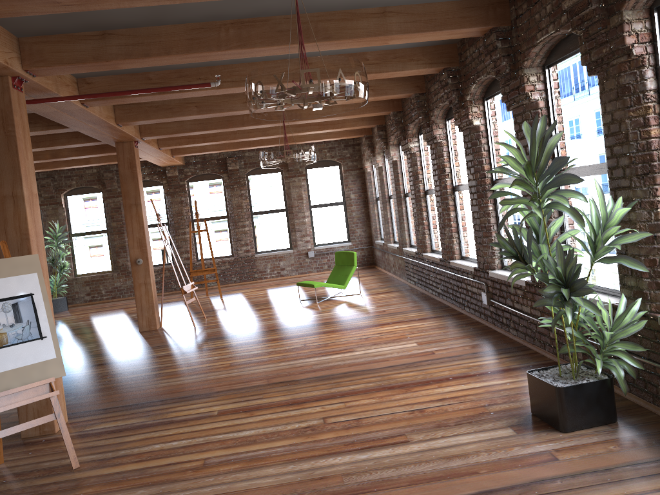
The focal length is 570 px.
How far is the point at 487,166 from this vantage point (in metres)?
6.66

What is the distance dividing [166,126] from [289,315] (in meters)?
3.65

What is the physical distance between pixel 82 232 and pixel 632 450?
13205 mm

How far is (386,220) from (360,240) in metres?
2.04

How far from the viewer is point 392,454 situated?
12.3ft

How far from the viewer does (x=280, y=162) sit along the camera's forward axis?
7.71 metres

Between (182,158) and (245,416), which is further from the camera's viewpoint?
(182,158)

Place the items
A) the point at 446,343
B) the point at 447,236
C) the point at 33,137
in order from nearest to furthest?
the point at 446,343, the point at 447,236, the point at 33,137

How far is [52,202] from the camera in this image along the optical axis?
1368 cm

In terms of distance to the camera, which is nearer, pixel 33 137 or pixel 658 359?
pixel 658 359

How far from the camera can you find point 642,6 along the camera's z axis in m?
3.70

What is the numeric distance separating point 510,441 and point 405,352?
2.45 meters

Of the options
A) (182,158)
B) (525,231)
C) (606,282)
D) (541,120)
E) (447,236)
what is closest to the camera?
(541,120)

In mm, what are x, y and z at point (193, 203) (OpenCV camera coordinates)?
(-3415, -443, 14237)

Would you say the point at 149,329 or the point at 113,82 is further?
the point at 149,329

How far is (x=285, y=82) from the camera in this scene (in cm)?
337

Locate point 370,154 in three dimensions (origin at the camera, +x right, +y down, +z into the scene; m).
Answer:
(0.91, -1.49, 12.74)

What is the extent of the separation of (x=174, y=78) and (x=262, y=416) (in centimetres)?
381

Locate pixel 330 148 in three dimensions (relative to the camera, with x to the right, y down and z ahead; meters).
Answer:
(0.01, -1.82, 14.35)

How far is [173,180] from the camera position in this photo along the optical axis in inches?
546

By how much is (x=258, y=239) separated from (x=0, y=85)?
32.0 feet

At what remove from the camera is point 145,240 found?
9.25 m

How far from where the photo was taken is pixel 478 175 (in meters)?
6.74
